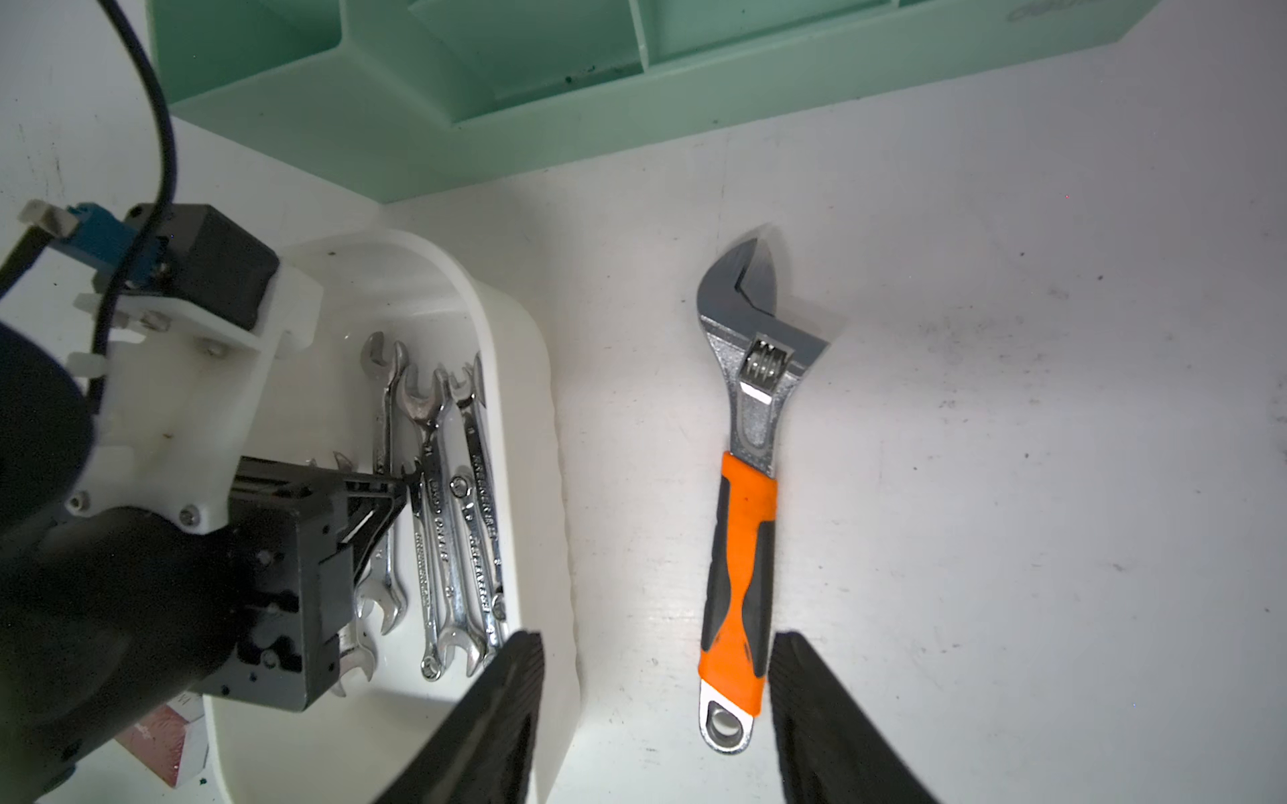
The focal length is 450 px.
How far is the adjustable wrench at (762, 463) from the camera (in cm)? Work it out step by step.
Actual size ≈ 16.9 cm
Opposite edges: (761, 240), (763, 684)
Apparent size = sqrt((763 - 761)^2 + (684 - 240)^2) = 444 px
Depth = focal length * actual size / apparent size = 450 * 16.9 / 444 = 17.1 cm
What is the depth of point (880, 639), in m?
0.184
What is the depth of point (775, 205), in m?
0.186
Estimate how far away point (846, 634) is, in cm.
18.7
